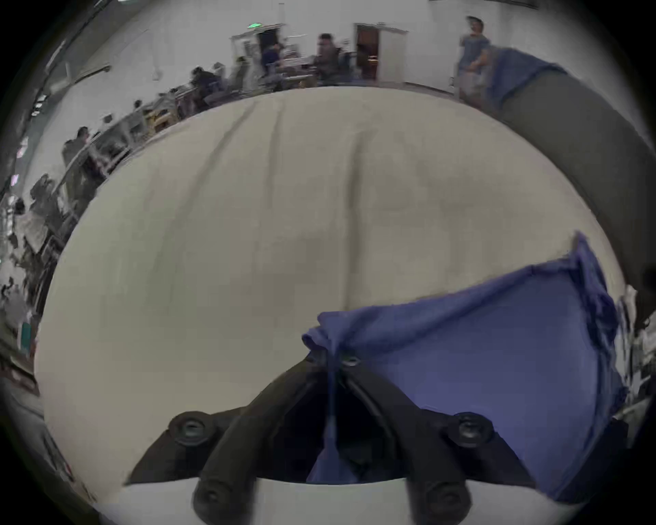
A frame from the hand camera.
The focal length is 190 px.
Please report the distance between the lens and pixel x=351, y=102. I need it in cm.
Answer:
Somewhere near 46.1 centimetres.
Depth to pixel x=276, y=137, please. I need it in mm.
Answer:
I'd say 387 millimetres.
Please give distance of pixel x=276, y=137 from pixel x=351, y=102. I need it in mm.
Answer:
Roughly 288 millimetres in a straight line.
